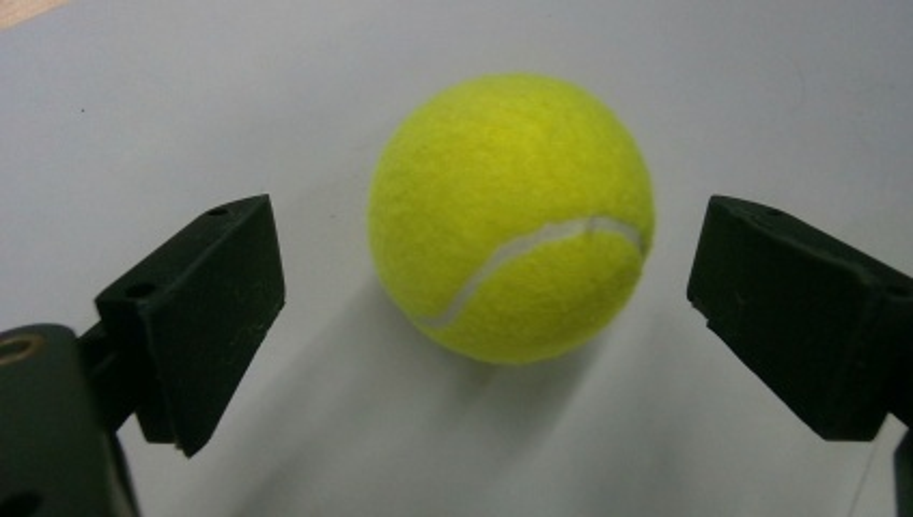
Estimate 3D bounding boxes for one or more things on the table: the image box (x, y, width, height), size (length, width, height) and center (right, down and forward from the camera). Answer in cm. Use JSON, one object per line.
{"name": "yellow tennis ball", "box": [368, 73, 287, 291], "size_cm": [5.5, 4.8, 6.6], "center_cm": [0.9, -0.1, 10.9]}

